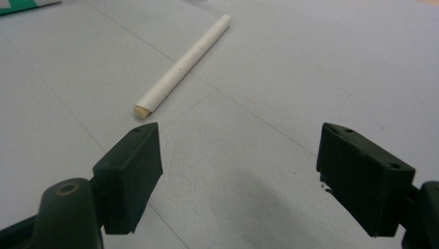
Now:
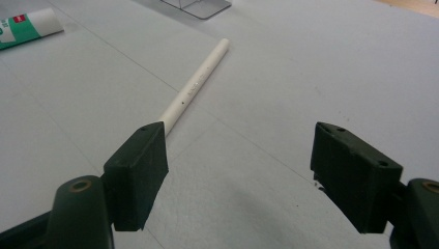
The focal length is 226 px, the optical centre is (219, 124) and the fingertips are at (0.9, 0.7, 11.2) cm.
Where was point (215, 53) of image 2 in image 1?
[216, 27]
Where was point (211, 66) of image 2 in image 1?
[211, 39]
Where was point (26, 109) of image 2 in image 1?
[18, 72]
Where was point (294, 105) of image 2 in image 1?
[295, 79]
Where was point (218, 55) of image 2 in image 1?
[218, 29]
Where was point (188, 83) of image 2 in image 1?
[187, 53]
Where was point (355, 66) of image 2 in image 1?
[357, 47]
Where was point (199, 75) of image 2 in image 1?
[198, 46]
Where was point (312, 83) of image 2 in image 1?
[313, 60]
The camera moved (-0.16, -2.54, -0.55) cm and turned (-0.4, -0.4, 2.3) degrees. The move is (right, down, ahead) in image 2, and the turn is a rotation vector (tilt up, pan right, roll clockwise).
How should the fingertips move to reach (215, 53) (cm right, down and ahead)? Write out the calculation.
Match in image 1: (216, 27)
Lens distortion: small
Corrected for the turn = (216, 27) rotated by (0.4, 0.4, -2.3) degrees = (214, 25)
Parallax in y = 25 − 53 = -28 px
Pixels from centre = 25 − 124 = -99 px
Depth = (focal length × move down − pixels from centre × move ahead) / parallax = (226 × (-2.54) − (-99) × (-0.55)) / (-28) = (-574.04 − 54.45) / (-28) = -628.49 / (-28) = 22.4 cm
Right of the camera = (x − centre x) × depth / focal length = (215 − 219) × 22.4 / 226 = -0.4 cm
Down from the camera = (y − centre y) × depth / focal length = (53 − 124) × 22.4 / 226 = -7.0 cm
Offset = (right, down, depth) − fingertips = (-0.4, -7.0, 22.4) − (0.9, 0.7, 11.2) = (-1.3, -7.7, 11.2) cm
Between the fingers? no
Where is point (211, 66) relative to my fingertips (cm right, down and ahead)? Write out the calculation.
Match in image 1: (211, 39)
Lens distortion: small
Corrected for the turn = (211, 39) rotated by (0.4, 0.4, -2.3) degrees = (209, 38)
Parallax in y = 38 − 66 = -28 px
Pixels from centre = 38 − 124 = -86 px
Depth = (focal length × move down − pixels from centre × move ahead) / parallax = (226 × (-2.54) − (-86) × (-0.55)) / (-28) = (-574.04 − 47.3) / (-28) = -621.34 / (-28) = 22.2 cm
Right of the camera = (x − centre x) × depth / focal length = (211 − 219) × 22.2 / 226 = -0.8 cm
Down from the camera = (y − centre y) × depth / focal length = (66 − 124) × 22.2 / 226 = -5.7 cm
Offset = (right, down, depth) − fingertips = (-0.8, -5.7, 22.2) − (0.9, 0.7, 11.2) = (-1.7, -6.4, 11.0) cm
Between the fingers? no
